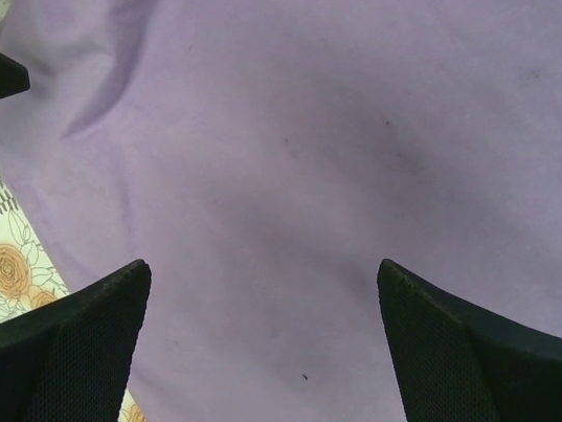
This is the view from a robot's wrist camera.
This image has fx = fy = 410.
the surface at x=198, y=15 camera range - 0.209 m
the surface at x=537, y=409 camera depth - 0.062 m
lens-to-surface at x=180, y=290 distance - 0.236 m
